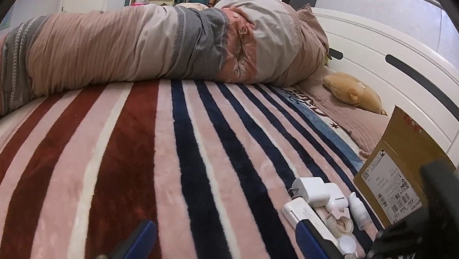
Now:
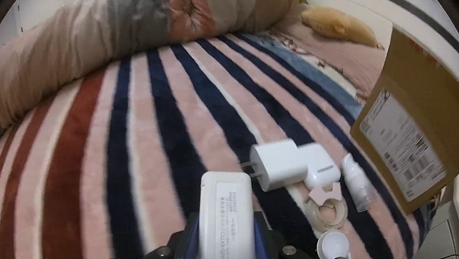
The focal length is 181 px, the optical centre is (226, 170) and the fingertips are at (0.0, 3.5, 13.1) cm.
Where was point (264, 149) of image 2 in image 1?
[305, 180]
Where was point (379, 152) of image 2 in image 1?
[374, 193]
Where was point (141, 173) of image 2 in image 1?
[217, 179]
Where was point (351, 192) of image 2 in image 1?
[354, 216]
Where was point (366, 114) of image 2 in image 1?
[367, 166]
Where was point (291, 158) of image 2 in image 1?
[321, 188]
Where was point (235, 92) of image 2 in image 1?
[277, 138]
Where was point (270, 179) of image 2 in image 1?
[309, 199]
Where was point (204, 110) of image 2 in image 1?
[257, 146]
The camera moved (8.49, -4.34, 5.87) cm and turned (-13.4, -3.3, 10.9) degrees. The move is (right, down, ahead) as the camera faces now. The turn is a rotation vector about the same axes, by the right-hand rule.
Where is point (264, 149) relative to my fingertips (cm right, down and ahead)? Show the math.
Match in image 1: (305, 180)
Lens distortion: too large to triangulate
Depth ≈ 16.7 cm
Right of the camera = (x - centre x) * depth / focal length = (264 - 226) * 16.7 / 181 = 3.5 cm
Down from the camera = (y - centre y) * depth / focal length = (149 - 170) * 16.7 / 181 = -1.9 cm
Offset = (right, down, depth) - fingertips = (3.5, -1.9, 16.7) - (0.0, 3.5, 13.1) = (3.5, -5.4, 3.6) cm
Would closing now pinch that exact spot? no
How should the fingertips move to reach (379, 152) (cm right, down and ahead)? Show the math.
Match in image 1: (374, 193)
Lens distortion: too large to triangulate
Depth ≈ 17.7 cm
Right of the camera ≈ 20.6 cm
Down from the camera ≈ -2.4 cm
Offset = (right, down, depth) - fingertips = (20.6, -2.4, 17.7) - (0.0, 3.5, 13.1) = (20.6, -5.9, 4.6) cm
Would closing now pinch that exact spot? no
